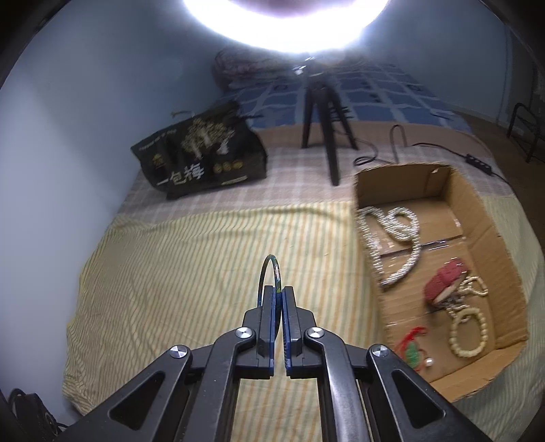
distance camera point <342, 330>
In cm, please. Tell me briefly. Roughly 19.6 cm.
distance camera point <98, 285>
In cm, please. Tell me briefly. Roughly 32.0 cm.
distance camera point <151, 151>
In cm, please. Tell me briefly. Roughly 31.8 cm.
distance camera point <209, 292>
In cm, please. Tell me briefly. Roughly 26.2 cm.
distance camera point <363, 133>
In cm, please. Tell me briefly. Roughly 38.2 cm.
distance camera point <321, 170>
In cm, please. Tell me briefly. Roughly 34.3 cm.
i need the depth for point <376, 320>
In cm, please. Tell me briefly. The depth is 19.1 cm.
